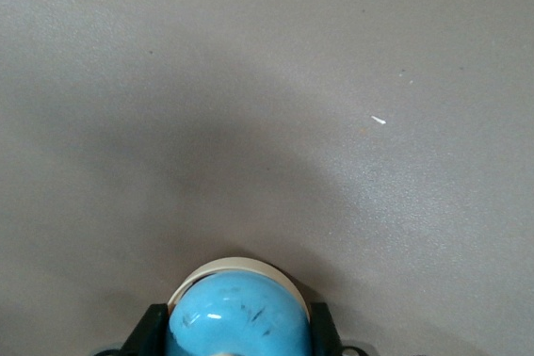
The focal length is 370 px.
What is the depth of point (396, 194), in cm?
15.7
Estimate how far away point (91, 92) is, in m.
0.161
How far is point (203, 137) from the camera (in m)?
0.160
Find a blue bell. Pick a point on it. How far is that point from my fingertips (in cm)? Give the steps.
Where the fingertips would meet: pixel (238, 318), depth ≈ 16.4 cm
Blue bell: pixel (238, 339), depth ≈ 12.6 cm
Forward = object depth − fingertip depth = 12.6 − 16.4 = -3.8 cm
Right of the fingertips ≈ 0.3 cm
Down from the fingertips ≈ -0.7 cm
Total distance = √(forward² + right² + down²) = √((-3.8)² + 0.3² + (-0.7)²) = 3.9 cm
